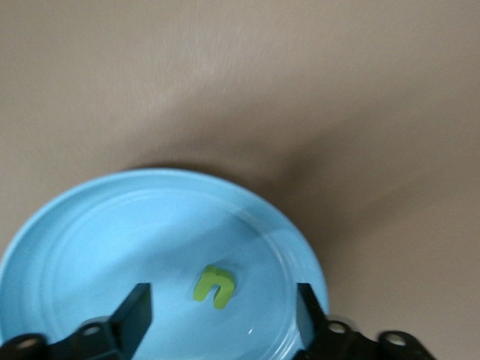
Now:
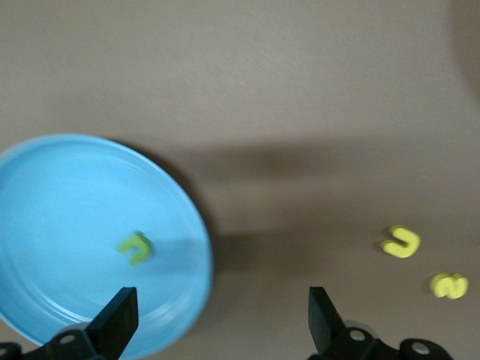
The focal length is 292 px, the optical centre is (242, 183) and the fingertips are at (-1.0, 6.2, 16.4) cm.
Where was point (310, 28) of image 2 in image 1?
out of view
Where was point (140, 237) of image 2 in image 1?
[214, 271]
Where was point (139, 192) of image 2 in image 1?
[188, 218]
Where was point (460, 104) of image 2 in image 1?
out of view
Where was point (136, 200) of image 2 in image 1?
[190, 230]
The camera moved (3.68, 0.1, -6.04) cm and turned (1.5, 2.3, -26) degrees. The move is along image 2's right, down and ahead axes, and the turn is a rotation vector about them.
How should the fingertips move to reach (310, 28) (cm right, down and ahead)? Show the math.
In image 1: out of view, so can't triangulate
Depth by eye: about 21.3 cm
Right of the camera: about 5.1 cm
Down from the camera: about -11.5 cm
Offset = (right, down, depth) - fingertips = (5.1, -11.5, 21.3) - (-1.0, 6.2, 16.4) = (6.1, -17.7, 4.9) cm
Would closing now pinch that exact spot? no
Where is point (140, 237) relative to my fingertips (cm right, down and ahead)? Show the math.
In image 1: (214, 271)
Lens distortion: small
Corrected for the turn = (214, 271) rotated by (-1.5, -2.3, 26) degrees = (164, 256)
Parallax in x = 164 - 140 = 24 px
Pixels from centre = 164 - 242 = -78 px
Depth = (focal length * move right - pixels from centre * move ahead) / parallax = (292 * 3.68 - (-78) * (-6.04)) / 24 = (1074.56 - 471.12) / 24 = 603.44 / 24 = 25.1 cm
Right of the camera = (x - centre x) * depth / focal length = (140 - 242) * 25.1 / 292 = -8.8 cm
Down from the camera = (y - centre y) * depth / focal length = (237 - 183) * 25.1 / 292 = 4.6 cm
Offset = (right, down, depth) - fingertips = (-8.8, 4.6, 25.1) - (-1.0, 6.2, 16.4) = (-7.8, -1.6, 8.7) cm
Would closing now pinch that exact spot? no
